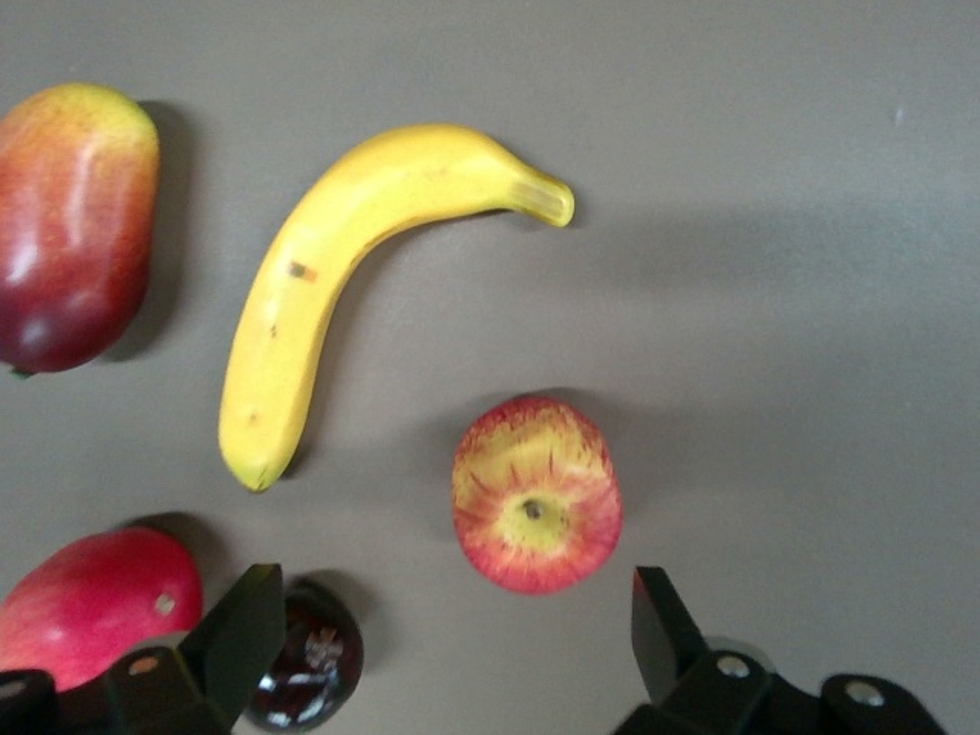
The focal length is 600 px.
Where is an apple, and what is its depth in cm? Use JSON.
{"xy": [536, 495], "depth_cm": 21.8}
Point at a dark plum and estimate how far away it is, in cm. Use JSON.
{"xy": [308, 659], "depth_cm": 25.4}
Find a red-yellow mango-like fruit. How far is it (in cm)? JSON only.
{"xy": [69, 224], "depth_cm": 22.2}
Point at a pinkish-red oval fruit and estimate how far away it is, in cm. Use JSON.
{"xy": [95, 604], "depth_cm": 23.9}
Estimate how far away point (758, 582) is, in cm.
28.2
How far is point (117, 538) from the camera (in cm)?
26.6
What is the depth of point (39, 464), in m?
0.30
